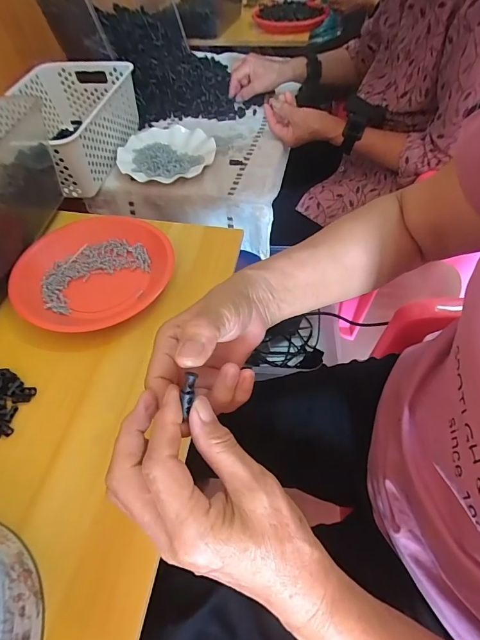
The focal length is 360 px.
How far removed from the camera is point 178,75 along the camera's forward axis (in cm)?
83.5

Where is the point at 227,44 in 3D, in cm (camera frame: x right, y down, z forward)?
(-4.0, -87.5, 114.7)

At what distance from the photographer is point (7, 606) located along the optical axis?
23.4 cm

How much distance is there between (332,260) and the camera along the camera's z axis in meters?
0.349

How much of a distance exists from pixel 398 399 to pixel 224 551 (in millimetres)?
273

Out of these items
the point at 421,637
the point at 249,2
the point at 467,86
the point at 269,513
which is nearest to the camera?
the point at 269,513

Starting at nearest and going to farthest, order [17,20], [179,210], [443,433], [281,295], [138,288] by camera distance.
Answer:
[443,433] < [281,295] < [138,288] < [179,210] < [17,20]

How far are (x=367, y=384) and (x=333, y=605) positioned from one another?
0.318 meters

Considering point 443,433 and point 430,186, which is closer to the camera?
point 443,433

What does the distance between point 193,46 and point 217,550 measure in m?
1.314

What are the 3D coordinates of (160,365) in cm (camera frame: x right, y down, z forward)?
(-5.6, 3.2, 25.5)

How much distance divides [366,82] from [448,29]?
0.697 feet

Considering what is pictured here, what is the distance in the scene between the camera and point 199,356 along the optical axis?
21.6cm

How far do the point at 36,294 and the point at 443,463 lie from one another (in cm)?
45.9

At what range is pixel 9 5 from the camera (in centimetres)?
81.0

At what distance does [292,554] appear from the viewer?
0.640 ft

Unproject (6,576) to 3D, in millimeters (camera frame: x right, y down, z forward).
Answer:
(-157, 172, 242)

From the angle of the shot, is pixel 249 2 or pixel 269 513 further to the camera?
pixel 249 2

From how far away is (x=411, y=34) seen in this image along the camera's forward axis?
1.886ft

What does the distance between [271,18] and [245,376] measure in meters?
1.304

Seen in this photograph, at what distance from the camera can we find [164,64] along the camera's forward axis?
0.833 m

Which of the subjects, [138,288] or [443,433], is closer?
[443,433]

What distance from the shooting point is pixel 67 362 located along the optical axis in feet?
1.321
